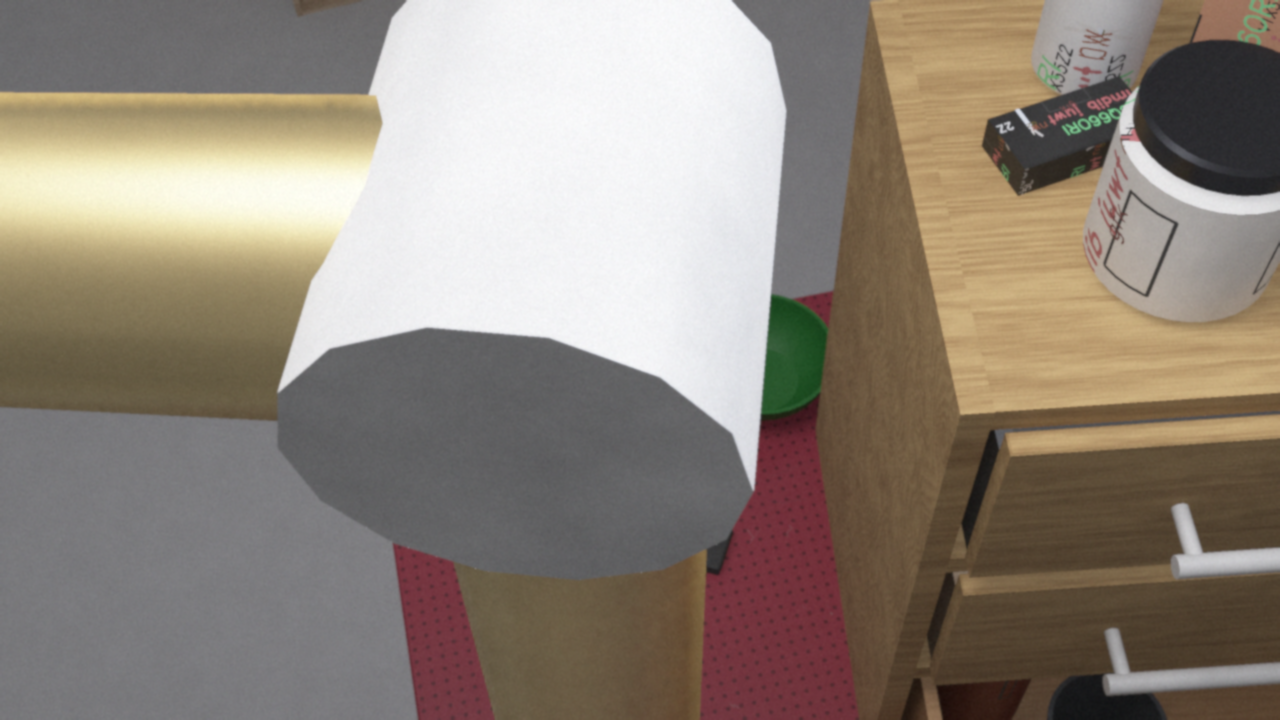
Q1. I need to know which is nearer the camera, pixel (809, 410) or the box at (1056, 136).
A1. That's the box at (1056, 136).

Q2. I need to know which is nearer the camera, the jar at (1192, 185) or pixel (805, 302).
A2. That's the jar at (1192, 185).

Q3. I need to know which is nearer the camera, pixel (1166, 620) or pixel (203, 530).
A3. That's pixel (1166, 620).

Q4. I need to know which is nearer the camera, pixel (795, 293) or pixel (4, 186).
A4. That's pixel (4, 186).

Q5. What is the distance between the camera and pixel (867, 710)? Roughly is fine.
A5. The depth is 0.96 meters.

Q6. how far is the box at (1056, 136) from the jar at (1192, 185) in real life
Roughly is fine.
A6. 0.11 meters or so.

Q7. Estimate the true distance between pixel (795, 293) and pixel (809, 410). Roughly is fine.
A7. Around 0.90 meters.

